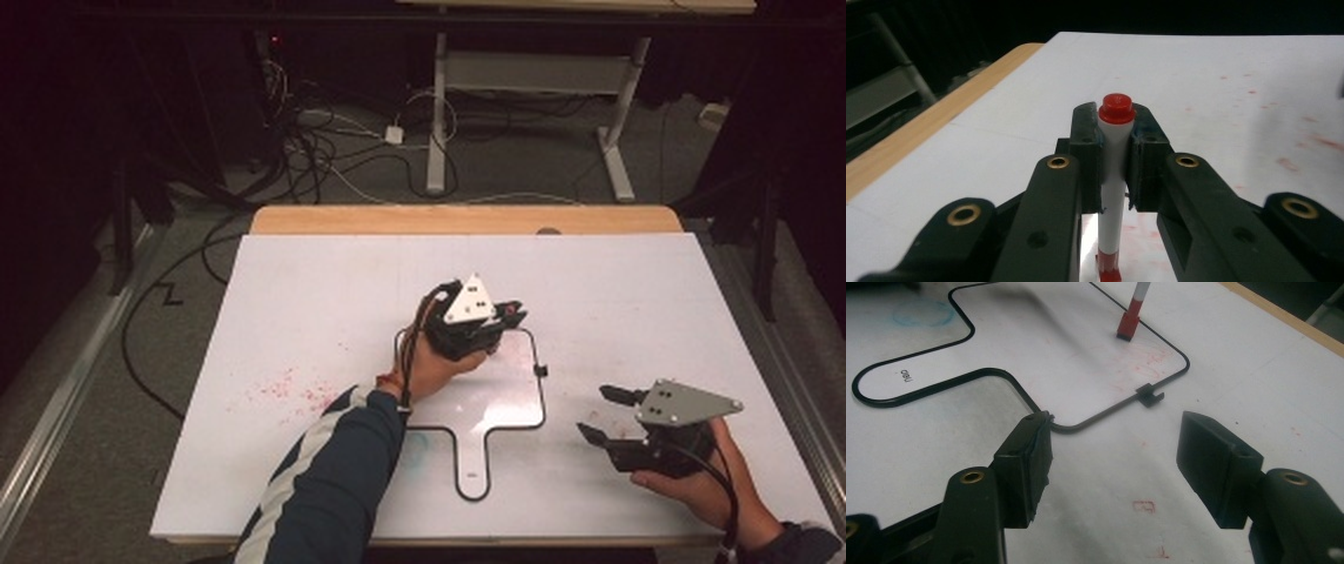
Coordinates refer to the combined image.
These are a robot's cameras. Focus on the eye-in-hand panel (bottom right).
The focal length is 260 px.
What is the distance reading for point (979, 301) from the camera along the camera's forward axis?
0.248 m

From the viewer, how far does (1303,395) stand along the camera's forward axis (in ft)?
0.842

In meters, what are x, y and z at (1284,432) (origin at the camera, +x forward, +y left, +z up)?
(0.220, -0.165, -0.008)

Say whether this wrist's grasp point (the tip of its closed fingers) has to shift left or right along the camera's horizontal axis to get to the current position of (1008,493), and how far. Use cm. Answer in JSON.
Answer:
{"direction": "left", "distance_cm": 3.4}

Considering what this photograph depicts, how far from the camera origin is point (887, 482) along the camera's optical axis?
0.140m

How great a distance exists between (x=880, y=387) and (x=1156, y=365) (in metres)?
0.215

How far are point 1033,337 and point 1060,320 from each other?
4.1cm

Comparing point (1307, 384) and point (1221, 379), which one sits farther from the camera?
point (1307, 384)

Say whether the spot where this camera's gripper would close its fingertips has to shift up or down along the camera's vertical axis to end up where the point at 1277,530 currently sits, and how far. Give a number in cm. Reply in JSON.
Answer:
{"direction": "down", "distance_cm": 1.8}

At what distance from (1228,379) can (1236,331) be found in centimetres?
10.3

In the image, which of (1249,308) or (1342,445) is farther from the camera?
(1249,308)

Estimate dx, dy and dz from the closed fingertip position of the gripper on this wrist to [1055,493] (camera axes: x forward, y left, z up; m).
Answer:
(0.040, 0.032, -0.036)

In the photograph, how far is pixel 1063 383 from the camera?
0.665 ft

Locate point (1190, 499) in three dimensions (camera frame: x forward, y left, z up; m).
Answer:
(0.166, -0.063, -0.050)

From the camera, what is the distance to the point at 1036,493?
83mm

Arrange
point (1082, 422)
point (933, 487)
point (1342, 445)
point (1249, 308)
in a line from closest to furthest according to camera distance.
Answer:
point (933, 487)
point (1082, 422)
point (1342, 445)
point (1249, 308)

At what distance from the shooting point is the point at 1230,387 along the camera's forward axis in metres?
0.244

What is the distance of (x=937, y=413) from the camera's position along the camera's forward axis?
6.73 inches

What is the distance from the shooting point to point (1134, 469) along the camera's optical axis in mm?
172

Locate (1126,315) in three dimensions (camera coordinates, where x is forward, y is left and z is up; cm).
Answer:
(23.0, -3.0, 9.7)

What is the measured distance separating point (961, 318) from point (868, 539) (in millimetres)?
229

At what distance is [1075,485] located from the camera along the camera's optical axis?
0.158 meters

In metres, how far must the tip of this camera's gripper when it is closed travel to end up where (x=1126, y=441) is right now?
0.074

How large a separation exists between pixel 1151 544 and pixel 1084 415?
0.095 meters

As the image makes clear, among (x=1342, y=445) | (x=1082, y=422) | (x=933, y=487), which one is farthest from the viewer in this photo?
(x=1342, y=445)

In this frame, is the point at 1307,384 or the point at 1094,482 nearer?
the point at 1094,482

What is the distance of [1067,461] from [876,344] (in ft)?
0.582
